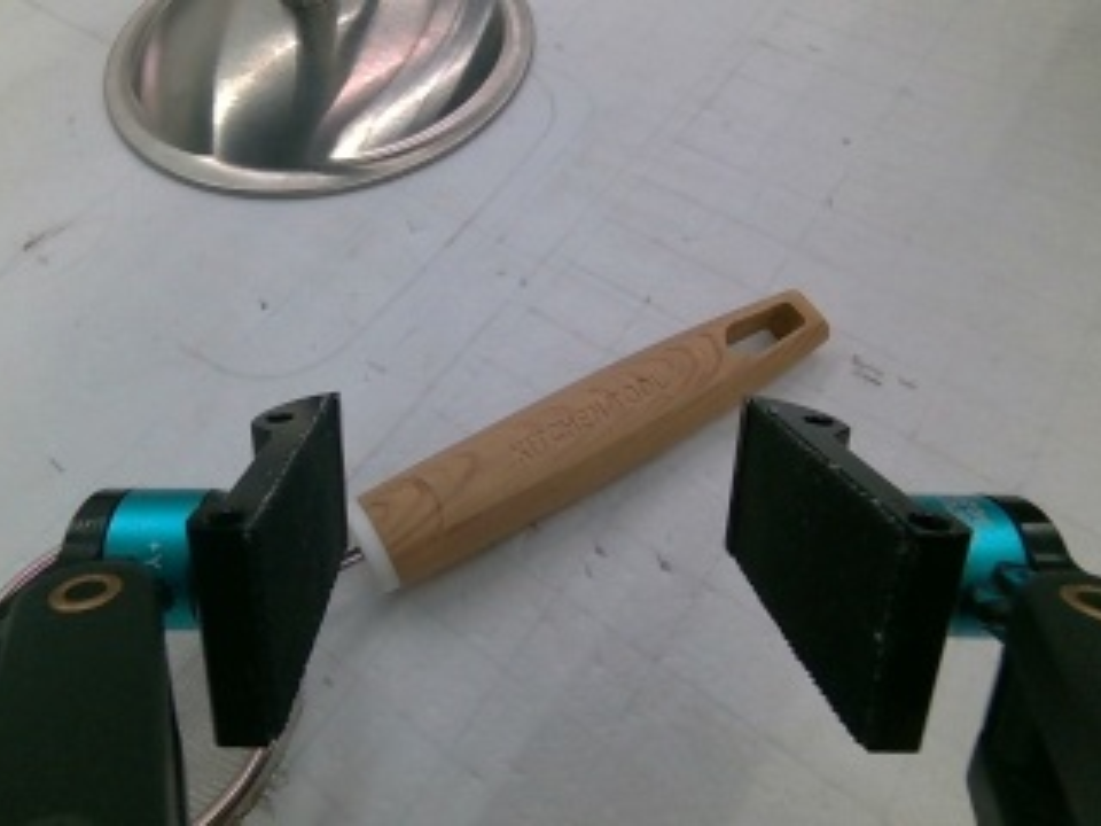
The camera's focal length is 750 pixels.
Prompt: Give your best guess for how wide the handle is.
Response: ~0.9 inches

